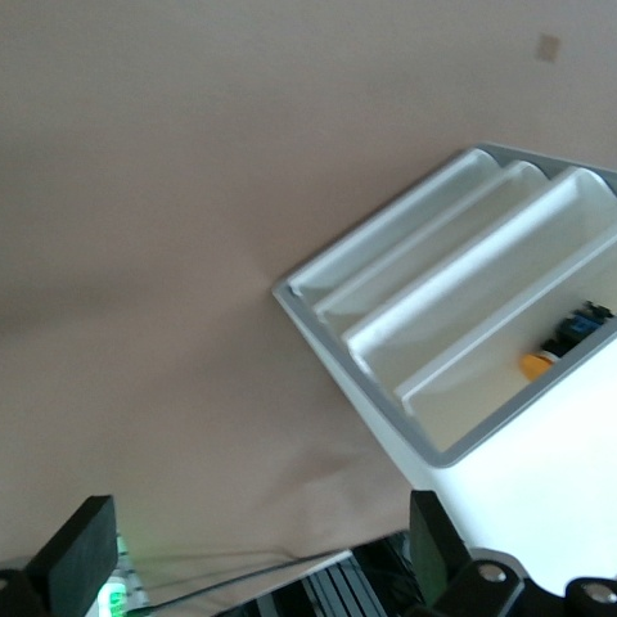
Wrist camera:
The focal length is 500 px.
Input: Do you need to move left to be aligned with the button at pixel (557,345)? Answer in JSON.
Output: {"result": false}
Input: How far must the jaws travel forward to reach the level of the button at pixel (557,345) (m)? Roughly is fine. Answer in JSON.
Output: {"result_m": 0.22}
